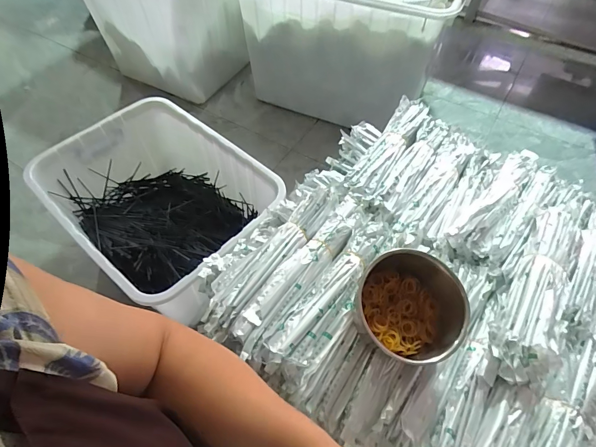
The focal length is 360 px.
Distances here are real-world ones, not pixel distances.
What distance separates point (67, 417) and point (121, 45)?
2118 mm

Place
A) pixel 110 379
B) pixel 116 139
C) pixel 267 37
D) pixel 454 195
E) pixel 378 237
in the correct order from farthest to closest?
pixel 267 37, pixel 116 139, pixel 454 195, pixel 378 237, pixel 110 379

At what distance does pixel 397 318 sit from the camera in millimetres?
475

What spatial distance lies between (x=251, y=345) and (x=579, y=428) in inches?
16.00

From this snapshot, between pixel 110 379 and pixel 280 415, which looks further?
pixel 280 415

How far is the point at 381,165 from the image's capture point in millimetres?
642

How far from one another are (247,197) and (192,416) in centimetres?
101.9

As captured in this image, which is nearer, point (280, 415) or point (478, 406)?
point (280, 415)

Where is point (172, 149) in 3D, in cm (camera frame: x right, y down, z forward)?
(-49.1, -28.9, 140.2)

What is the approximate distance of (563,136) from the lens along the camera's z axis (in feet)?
5.780

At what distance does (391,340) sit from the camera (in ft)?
1.493

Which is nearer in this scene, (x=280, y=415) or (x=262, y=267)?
(x=280, y=415)

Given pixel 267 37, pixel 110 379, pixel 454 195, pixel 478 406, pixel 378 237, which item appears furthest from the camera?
pixel 267 37

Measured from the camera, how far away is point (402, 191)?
2.006ft

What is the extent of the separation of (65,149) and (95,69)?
1.212 metres

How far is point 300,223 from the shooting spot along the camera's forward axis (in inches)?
22.69

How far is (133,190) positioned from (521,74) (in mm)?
2405

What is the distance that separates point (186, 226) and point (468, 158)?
0.922m

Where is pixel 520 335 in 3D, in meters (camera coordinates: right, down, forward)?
(0.279, 0.140, 0.450)

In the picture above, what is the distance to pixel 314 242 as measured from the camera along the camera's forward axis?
21.87 inches

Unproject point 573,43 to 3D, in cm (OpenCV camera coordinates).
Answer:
(161.0, -105.3, 209.7)

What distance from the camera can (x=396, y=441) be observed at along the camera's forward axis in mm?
418

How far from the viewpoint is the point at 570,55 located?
6.921 ft
